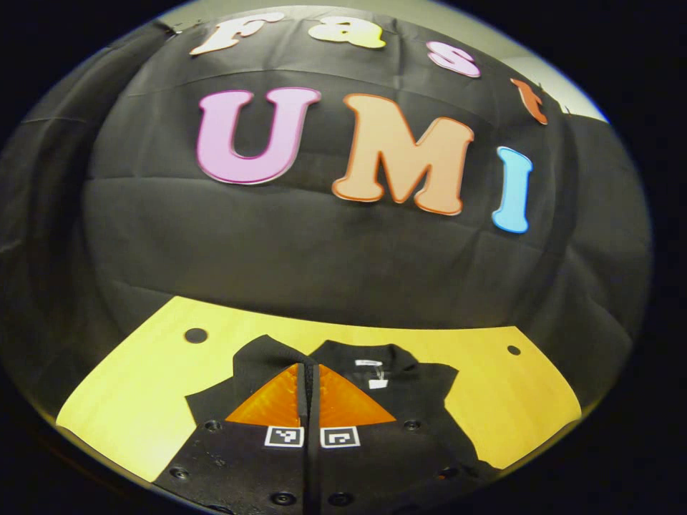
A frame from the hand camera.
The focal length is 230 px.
**Let me know the depth of point column 374, row 266. Give it in mm. Just the number.**
541

**Point column 197, row 370 or point column 134, row 255, which one's closer?**
point column 197, row 370

**From where this photo was taken, how far away is point column 425, row 186? Give it in mm. Just the number.**
481

